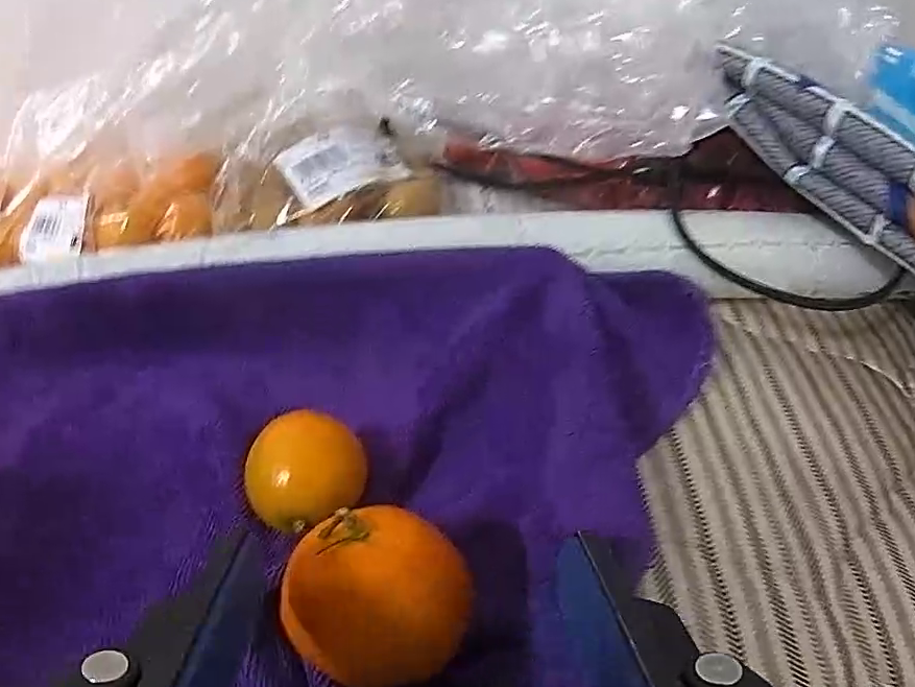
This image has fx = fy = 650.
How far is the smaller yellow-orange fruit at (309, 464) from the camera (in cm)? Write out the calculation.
True span ≈ 3.4 cm
Edges: (244, 492), (360, 443)
Apparent span = √((360 − 244)² + (492 − 443)²) = 126 px
Depth = focal length × true span / apparent span = 650 × 3.4 / 126 = 17.5 cm
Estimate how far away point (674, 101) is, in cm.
22.5
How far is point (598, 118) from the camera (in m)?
0.240
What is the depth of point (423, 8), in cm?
28.4
